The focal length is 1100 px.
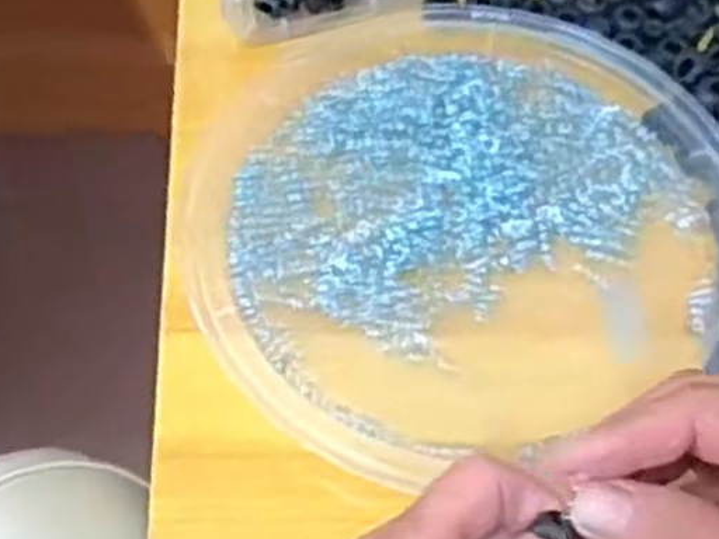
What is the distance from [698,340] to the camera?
1.482 feet

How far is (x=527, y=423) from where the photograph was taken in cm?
42.2

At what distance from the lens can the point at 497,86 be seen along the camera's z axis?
50.4 centimetres

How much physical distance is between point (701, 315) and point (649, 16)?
15.9 cm

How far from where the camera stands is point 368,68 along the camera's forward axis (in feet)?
1.680

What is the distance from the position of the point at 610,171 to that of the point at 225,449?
0.675 ft

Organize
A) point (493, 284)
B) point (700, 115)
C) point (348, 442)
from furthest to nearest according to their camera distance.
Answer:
point (700, 115) → point (493, 284) → point (348, 442)

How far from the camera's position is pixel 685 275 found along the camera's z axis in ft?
1.532

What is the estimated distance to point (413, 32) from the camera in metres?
0.524

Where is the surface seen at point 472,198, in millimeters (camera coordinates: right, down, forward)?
(47, -29, 472)

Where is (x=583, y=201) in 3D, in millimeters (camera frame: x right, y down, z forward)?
(95, -28, 479)

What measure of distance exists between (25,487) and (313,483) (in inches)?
4.31

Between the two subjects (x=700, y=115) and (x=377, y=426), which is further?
(x=700, y=115)

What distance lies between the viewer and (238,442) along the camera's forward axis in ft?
1.395

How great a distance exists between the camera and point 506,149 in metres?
0.485

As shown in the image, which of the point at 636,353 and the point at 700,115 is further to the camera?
the point at 700,115

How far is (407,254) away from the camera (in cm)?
45.8

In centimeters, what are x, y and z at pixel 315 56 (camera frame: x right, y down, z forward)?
(-2.1, -9.8, 51.9)

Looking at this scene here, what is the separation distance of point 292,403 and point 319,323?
0.038 meters

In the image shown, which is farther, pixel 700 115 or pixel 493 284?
pixel 700 115

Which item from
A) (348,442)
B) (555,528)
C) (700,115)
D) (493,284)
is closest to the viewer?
(555,528)

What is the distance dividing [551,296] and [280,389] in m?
0.119

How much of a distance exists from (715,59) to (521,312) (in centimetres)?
16.4
